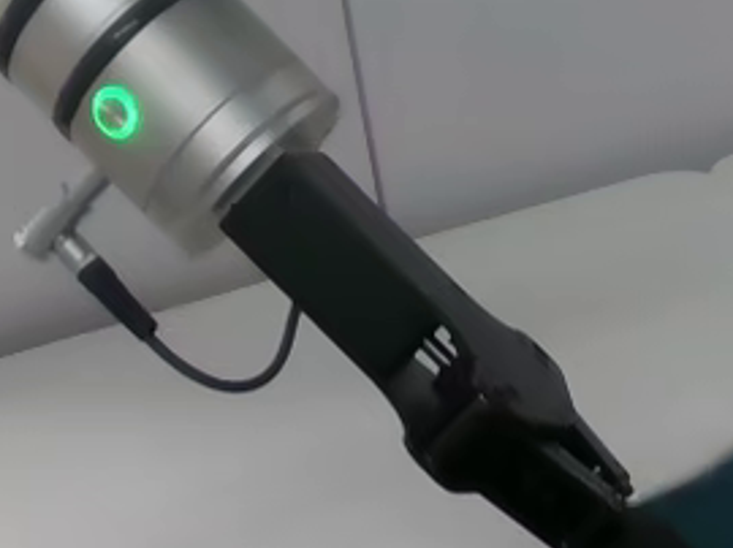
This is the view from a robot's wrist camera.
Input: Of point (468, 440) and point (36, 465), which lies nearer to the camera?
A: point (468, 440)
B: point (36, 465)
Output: A: point (468, 440)
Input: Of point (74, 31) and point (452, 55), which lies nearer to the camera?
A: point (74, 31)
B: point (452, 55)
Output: A: point (74, 31)
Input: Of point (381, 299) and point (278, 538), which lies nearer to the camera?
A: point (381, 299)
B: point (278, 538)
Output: A: point (381, 299)
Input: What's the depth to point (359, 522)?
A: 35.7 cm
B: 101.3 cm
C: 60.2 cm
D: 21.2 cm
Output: C: 60.2 cm
